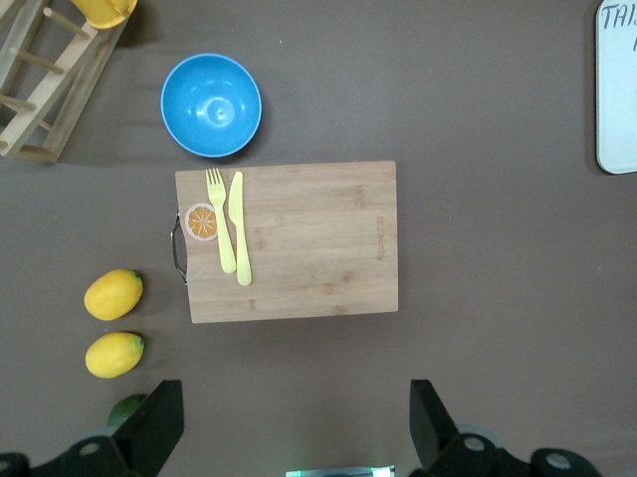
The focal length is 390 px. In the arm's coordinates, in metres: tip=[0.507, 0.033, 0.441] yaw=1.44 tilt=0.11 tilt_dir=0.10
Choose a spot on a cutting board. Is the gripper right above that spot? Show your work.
Cutting board: at (321, 224)
Where the gripper would land: (307, 228)
Error right in the image ~ 0.022 m
Error up in the image ~ 0.006 m
Image right, in the arm's axes = (cos(yaw), sin(yaw)) = (cos(1.44), sin(1.44)) = (0.130, 0.991)
Image up, in the arm's axes = (-sin(yaw), cos(yaw)) = (-0.991, 0.130)
Move = error right * image right + error up * image up = 0.022 * (0.130, 0.991) + 0.006 * (-0.991, 0.130) = (-0.003, 0.023) m
Target = tip + move = (0.507, 0.033) + (-0.003, 0.023) = (0.504, 0.056) m
Distance to move = sqrt((-0.003)**2 + 0.023**2) = 0.023 m
Lined up (within 0.02 m)? 0.023 >= 0.02, so no
